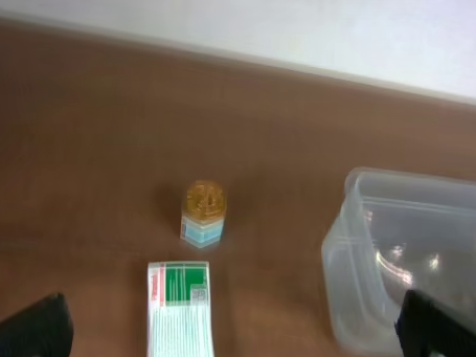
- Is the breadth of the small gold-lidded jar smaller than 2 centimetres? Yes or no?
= No.
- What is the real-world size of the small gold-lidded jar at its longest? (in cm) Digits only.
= 6.3
